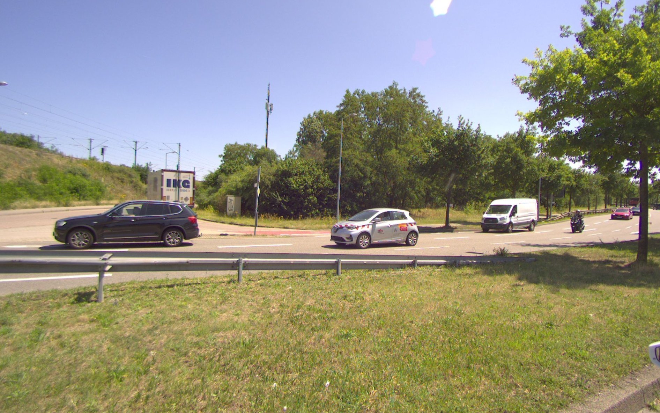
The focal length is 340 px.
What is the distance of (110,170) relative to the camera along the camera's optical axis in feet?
185

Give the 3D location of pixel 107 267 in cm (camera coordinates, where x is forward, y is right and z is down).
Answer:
(535, -346, 90)

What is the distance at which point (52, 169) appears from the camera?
40539 mm

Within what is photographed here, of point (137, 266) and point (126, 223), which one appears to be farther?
point (126, 223)

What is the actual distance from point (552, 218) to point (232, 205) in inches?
1376

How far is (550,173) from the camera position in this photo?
38.9 metres

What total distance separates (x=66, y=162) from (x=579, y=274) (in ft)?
187

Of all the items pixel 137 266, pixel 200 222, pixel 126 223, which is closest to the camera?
pixel 137 266

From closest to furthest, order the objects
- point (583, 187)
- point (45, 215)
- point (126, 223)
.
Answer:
point (126, 223), point (45, 215), point (583, 187)

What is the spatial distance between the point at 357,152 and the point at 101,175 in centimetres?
4033

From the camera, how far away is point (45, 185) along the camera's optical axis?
35.7m

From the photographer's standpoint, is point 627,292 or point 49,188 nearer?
point 627,292

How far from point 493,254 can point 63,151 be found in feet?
194

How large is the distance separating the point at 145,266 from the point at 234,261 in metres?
1.39

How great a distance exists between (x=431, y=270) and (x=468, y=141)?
19988 millimetres

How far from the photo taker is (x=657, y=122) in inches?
285

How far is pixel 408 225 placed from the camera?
48.2ft

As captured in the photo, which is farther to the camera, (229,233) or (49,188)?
(49,188)

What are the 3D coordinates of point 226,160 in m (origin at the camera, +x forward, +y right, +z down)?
(50.70, -15.25, -6.52)

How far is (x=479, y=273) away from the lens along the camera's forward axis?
24.2 ft

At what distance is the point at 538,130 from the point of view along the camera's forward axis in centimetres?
1086

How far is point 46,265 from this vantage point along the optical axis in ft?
16.5

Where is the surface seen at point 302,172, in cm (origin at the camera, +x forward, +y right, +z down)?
(3193, -257, -303)
